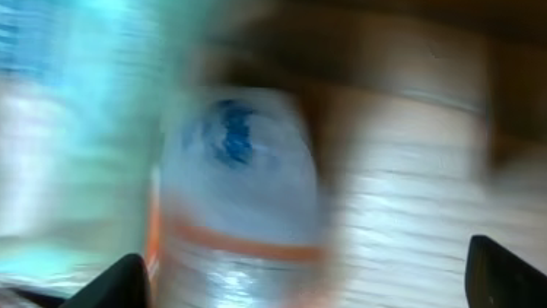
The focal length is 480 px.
- Which way, up or down in the image, would the teal packet @ column 24, row 43 have to slide to end up at the orange label @ column 247, row 245?
= down
- For the orange label @ column 247, row 245, the stationary target, which direction must the teal packet @ column 24, row 43 be moved horizontally in the image?
= right
